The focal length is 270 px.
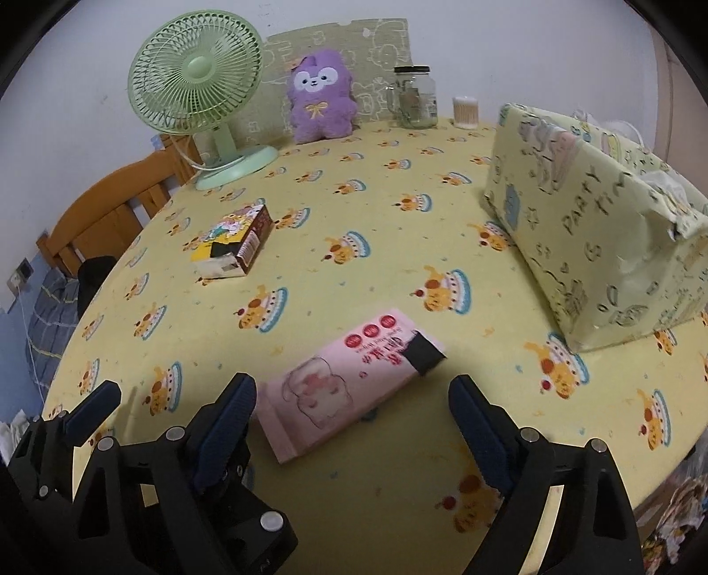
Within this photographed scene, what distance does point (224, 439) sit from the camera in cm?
7.7

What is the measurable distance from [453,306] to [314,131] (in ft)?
1.582

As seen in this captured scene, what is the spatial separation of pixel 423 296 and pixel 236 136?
25.55 inches

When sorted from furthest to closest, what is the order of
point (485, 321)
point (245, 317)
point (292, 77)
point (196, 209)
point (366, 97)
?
point (366, 97)
point (292, 77)
point (196, 209)
point (245, 317)
point (485, 321)

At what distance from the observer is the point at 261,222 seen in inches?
8.86

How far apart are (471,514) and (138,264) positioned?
1.296 ft

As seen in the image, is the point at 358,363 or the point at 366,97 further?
the point at 366,97

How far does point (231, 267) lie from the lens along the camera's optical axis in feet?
0.644

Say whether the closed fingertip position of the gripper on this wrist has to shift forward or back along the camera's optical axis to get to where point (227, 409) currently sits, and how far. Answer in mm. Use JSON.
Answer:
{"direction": "back", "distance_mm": 45}

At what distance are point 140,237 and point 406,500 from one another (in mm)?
474

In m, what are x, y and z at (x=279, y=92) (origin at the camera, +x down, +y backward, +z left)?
(-0.490, -0.471, 0.166)

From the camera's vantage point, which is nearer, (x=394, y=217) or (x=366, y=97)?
(x=394, y=217)

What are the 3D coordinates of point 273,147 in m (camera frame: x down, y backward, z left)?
(-0.309, -0.457, 0.155)

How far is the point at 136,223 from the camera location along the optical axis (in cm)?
63.6

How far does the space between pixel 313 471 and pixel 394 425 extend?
0.042 meters

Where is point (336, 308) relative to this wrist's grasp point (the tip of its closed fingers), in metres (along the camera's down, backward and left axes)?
(-0.034, -0.035, 0.010)

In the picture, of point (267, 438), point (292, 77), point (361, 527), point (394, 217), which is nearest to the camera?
point (361, 527)

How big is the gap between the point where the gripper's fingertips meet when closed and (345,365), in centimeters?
1.0

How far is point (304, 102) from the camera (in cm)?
42.4

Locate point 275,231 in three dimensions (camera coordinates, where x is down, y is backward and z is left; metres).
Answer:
(-0.069, -0.242, 0.072)

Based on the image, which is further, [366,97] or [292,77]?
[366,97]

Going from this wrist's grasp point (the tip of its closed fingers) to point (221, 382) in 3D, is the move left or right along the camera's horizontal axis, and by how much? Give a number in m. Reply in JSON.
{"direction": "left", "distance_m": 0.076}

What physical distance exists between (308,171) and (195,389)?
12.51 inches

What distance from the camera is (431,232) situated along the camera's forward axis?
20.3cm

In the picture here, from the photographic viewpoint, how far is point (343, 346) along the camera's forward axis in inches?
5.28

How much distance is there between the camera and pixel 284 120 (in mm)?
526

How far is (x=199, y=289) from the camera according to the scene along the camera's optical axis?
20.4 centimetres
